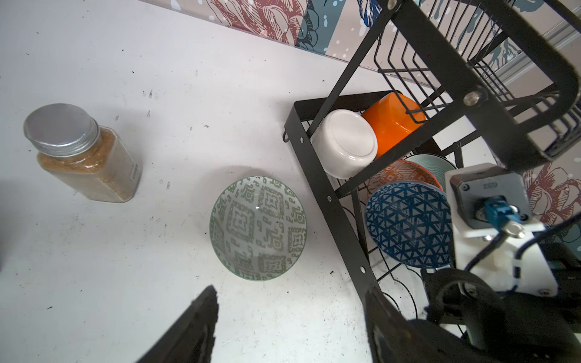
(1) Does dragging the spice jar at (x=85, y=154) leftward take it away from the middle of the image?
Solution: yes
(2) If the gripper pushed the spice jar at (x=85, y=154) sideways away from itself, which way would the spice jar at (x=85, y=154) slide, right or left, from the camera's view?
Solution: left
